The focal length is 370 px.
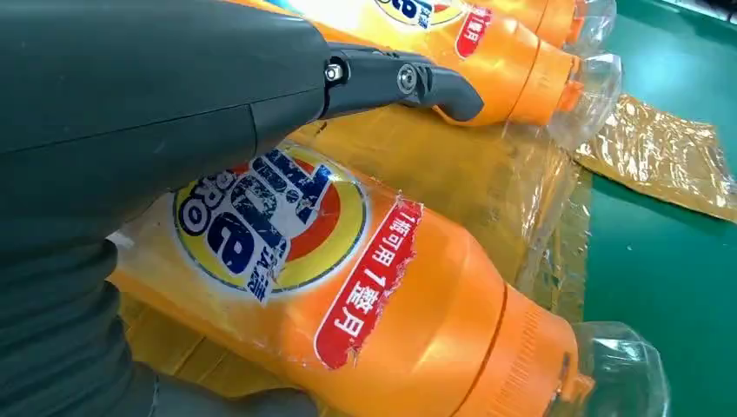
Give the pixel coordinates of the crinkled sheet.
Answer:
(521,192)

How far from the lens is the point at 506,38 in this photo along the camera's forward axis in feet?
0.611

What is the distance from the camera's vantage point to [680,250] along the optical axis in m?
0.186

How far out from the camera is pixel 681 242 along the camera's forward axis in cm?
18.9

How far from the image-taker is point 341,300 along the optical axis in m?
0.097

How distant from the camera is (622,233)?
7.36 inches

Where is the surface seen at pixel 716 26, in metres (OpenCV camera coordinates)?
(0.308, -0.167, 0.333)

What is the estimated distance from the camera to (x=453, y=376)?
0.304 feet

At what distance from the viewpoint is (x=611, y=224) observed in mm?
189

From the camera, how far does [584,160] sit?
20.8 centimetres
